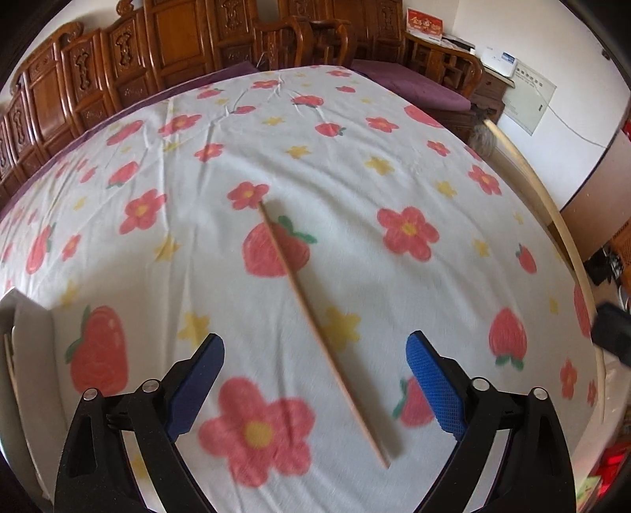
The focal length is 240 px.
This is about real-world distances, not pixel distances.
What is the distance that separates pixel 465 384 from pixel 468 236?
16.6 centimetres

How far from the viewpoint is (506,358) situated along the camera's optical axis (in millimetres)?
136

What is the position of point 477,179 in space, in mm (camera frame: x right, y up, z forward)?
(201, 111, 237)

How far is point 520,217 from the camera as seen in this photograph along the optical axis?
0.21 metres

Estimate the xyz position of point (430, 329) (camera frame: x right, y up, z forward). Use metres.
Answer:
(0.077, -0.041, 0.147)

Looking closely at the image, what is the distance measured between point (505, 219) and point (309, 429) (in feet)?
0.92

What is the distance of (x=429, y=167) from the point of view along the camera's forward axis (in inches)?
9.24

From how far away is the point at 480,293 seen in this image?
16.2cm

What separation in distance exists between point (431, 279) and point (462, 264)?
1.47 inches

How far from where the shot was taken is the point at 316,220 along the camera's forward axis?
0.18 m

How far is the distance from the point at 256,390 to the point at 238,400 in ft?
0.04

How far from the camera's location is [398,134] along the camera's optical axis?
10.43 inches

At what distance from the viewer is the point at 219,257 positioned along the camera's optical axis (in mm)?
165

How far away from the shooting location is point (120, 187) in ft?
0.67

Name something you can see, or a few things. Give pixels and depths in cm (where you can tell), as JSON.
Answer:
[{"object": "white tray", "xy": [24, 355]}, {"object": "thin wooden chopstick", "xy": [316, 328], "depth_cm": 14.4}, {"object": "flowered tablecloth", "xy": [394, 178], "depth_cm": 21.7}]

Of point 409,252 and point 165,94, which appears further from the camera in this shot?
point 165,94

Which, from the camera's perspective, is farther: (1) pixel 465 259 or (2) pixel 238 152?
(2) pixel 238 152
